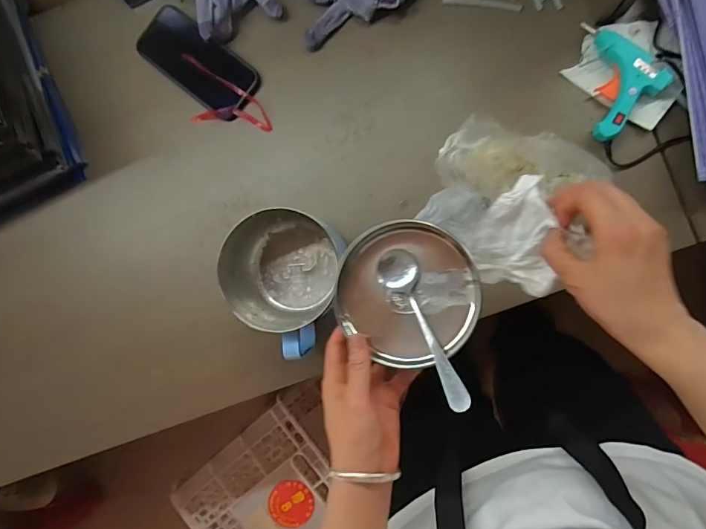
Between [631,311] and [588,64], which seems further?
[588,64]

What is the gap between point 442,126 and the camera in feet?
1.75

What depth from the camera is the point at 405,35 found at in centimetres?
54.7

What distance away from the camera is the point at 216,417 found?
1.93m

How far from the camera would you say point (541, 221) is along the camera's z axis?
0.34 m

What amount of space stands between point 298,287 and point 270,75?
0.939 ft

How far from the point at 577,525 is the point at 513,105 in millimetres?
460

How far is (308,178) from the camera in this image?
1.850 ft

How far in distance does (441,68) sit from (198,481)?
2.983 ft

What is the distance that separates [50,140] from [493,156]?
1.873ft

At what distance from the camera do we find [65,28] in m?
0.61

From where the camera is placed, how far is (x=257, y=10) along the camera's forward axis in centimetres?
57.0

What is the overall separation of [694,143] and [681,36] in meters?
0.13

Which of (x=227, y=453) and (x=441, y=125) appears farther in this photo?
(x=227, y=453)

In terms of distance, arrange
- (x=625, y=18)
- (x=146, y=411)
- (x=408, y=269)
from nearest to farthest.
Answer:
(x=408, y=269)
(x=625, y=18)
(x=146, y=411)

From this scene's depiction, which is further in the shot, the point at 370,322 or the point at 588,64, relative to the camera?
the point at 588,64

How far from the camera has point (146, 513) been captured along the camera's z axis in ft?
5.79

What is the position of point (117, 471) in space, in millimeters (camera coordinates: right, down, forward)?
(-838, 745, 1612)

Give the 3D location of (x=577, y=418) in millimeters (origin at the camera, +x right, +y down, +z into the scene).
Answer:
(345, 234, 616)

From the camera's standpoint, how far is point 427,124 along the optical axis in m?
0.54

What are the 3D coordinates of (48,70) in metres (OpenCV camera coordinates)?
(-0.425, -0.276, 0.626)

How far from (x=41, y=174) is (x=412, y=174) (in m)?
0.49

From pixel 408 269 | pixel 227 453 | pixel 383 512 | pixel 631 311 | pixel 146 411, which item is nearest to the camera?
pixel 631 311
